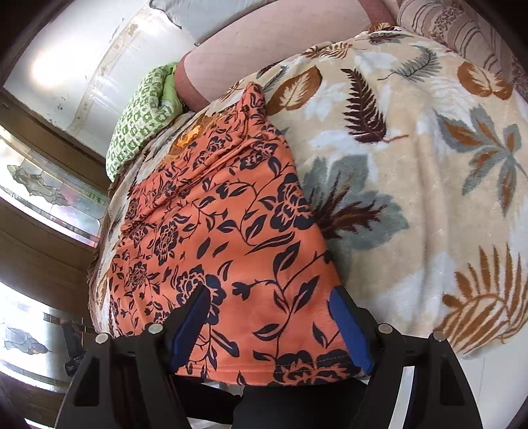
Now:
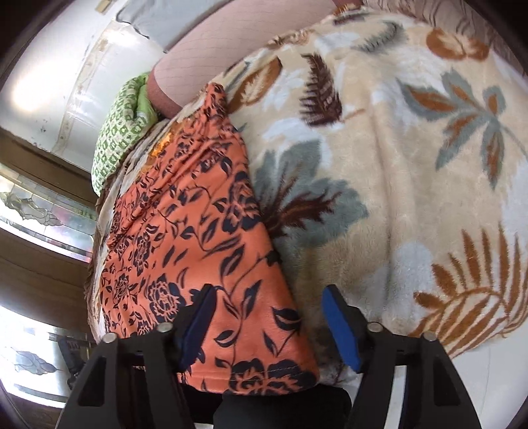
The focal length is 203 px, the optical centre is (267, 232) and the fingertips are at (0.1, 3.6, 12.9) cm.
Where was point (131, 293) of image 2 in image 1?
[152, 282]
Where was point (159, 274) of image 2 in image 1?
[192, 265]
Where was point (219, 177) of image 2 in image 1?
[265, 175]
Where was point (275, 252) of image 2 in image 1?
[328, 252]
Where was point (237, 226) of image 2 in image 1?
[288, 224]
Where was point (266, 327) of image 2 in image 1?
[317, 320]
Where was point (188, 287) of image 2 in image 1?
[232, 280]
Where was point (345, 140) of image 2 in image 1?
[389, 159]
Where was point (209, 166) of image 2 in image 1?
[250, 164]
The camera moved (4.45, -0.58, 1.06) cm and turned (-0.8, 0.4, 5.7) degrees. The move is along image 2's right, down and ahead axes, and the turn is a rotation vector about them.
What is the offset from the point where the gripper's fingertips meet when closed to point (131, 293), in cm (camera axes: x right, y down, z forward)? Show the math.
Match in image 1: (152, 282)
Lens distortion: too large to triangulate
Depth: about 25.9 cm
Right of the camera: about -21.6 cm
Down from the camera: about 9.7 cm
Offset = (right, down, depth) - fingertips = (-21.6, 9.7, 25.9) - (0.1, 3.6, 12.9) = (-21.7, 6.1, 13.0) cm
Between the fingers? no
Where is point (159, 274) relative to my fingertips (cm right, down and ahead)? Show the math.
Match in image 1: (192, 265)
Lens distortion: too large to triangulate
Depth: about 21.4 cm
Right of the camera: about -13.0 cm
Down from the camera: about 5.0 cm
Offset = (right, down, depth) - fingertips = (-13.0, 5.0, 21.4) - (0.1, 3.6, 12.9) = (-13.1, 1.4, 8.5) cm
Between the fingers? no
